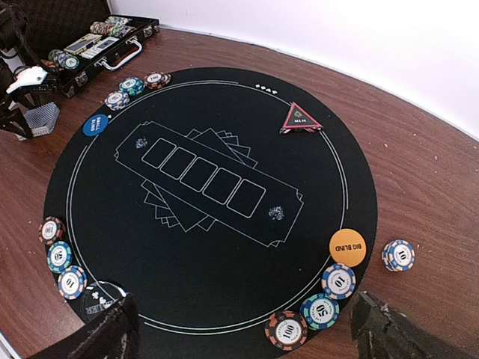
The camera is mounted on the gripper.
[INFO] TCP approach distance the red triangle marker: 32 centimeters
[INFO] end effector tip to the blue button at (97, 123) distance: 40 centimeters
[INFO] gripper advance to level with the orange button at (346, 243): 16 centimeters
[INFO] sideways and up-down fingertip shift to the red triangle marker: right: 8 centimeters, up: 2 centimeters
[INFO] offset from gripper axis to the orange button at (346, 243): right: 12 centimeters, down: 10 centimeters
